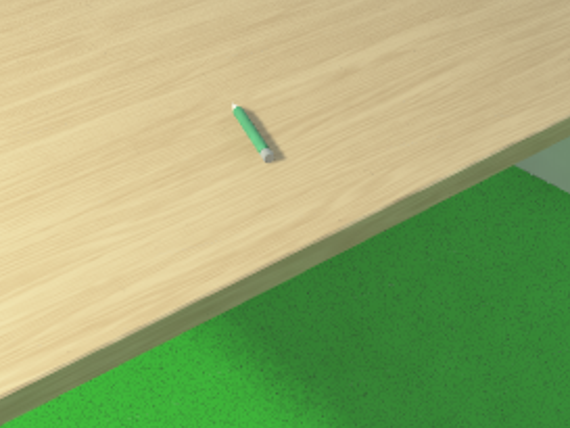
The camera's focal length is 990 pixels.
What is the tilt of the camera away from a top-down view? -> about 55°
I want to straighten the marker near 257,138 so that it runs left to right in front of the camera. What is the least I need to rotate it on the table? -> about 71°
